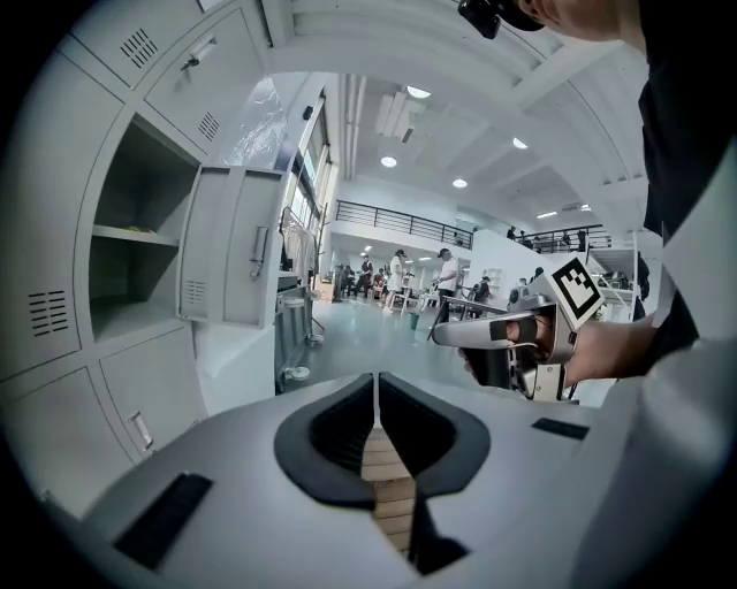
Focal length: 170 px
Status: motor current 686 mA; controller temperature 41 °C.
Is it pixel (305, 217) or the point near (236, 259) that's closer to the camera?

the point near (236, 259)

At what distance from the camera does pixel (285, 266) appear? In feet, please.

around 5.8 ft

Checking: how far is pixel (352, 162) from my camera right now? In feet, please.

around 15.4 ft

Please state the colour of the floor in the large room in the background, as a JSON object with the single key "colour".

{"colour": "grey-green"}

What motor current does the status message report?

The reported motor current is 686 mA.

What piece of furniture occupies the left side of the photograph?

A set of lockers

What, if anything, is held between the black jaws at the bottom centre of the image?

Nothing is clearly visible

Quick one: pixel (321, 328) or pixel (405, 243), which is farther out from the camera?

pixel (405, 243)

